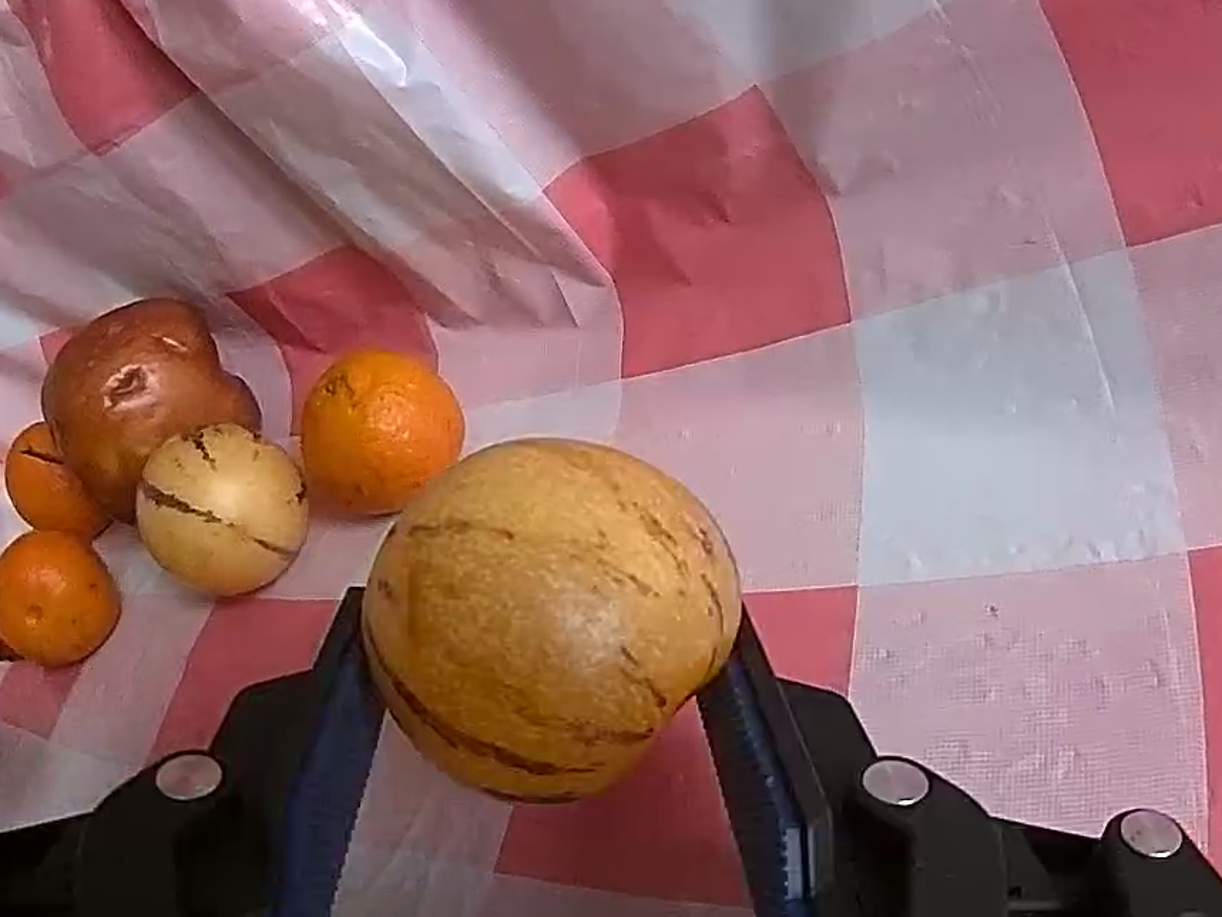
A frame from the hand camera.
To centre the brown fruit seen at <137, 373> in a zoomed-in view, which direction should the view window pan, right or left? left
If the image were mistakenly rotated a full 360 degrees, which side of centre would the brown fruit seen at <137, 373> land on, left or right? left
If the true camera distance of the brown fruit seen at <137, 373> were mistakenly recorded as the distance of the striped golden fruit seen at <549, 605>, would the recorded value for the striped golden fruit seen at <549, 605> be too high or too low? too high
